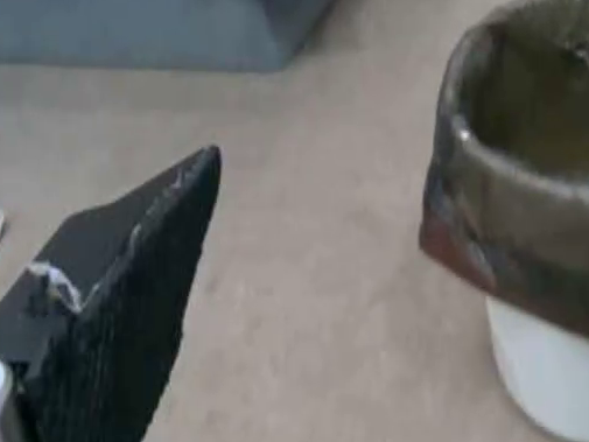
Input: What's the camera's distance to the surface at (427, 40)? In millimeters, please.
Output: 1032 millimeters
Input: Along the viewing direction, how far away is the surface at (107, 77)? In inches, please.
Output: 50.2 inches
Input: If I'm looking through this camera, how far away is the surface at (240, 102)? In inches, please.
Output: 42.0 inches
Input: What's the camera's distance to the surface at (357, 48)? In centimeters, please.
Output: 108.0 centimeters
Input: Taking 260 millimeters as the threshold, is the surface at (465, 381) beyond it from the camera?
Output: Yep
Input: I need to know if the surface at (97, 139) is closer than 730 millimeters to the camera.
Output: Nope
